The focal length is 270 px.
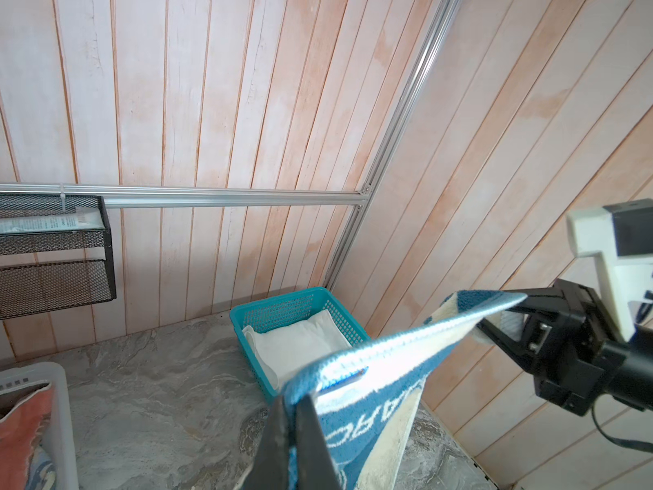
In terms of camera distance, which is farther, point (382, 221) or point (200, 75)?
point (382, 221)

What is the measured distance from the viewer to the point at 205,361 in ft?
2.164

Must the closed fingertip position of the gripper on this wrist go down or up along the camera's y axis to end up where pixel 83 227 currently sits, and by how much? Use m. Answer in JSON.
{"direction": "up", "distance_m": 0.078}

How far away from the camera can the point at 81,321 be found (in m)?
0.548

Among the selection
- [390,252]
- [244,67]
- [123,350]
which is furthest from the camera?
[390,252]

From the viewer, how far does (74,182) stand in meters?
0.430

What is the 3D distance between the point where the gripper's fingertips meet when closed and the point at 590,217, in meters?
0.253

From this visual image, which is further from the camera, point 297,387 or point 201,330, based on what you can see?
point 201,330

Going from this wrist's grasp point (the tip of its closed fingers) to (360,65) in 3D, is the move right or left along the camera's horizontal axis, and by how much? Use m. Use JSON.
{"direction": "right", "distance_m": 0.091}

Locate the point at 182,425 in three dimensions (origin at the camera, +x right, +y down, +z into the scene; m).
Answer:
(-0.302, 0.354, 0.531)

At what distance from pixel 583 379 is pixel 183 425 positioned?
2.075 feet

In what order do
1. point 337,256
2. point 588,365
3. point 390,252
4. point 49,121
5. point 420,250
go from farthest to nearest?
point 337,256 > point 390,252 > point 420,250 > point 49,121 > point 588,365

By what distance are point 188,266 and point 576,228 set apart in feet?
2.298

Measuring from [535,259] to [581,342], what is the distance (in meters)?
0.535

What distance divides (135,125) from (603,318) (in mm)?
644

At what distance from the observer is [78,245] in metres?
0.357

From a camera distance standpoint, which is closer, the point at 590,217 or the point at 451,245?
the point at 590,217

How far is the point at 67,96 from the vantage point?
37.8 cm

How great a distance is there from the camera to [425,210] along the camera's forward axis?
2.790ft

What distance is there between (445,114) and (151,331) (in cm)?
95.3

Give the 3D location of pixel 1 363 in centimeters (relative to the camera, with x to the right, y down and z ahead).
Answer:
(-66.9, 22.7, 47.6)

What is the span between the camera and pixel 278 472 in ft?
0.199

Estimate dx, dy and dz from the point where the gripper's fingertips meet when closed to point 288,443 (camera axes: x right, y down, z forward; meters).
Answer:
(0.002, -0.001, -0.016)

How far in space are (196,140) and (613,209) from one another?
591 mm

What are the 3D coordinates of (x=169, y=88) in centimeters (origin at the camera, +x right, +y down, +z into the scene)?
(-28.0, -26.1, 46.3)

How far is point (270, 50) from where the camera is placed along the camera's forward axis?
54.9 centimetres

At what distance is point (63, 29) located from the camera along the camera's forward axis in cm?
34.5
